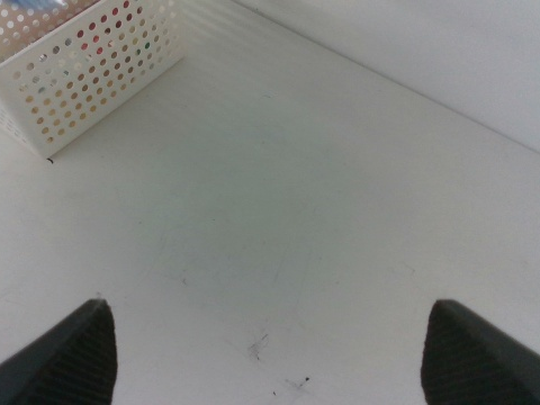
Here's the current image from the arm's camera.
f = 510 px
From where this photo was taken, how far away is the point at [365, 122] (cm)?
61.7

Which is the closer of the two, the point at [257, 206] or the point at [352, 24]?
point at [257, 206]

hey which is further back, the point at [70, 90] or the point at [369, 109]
point at [369, 109]

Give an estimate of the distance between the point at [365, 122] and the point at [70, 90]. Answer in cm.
33.8

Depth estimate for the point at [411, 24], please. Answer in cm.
58.2

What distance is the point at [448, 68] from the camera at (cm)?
59.3

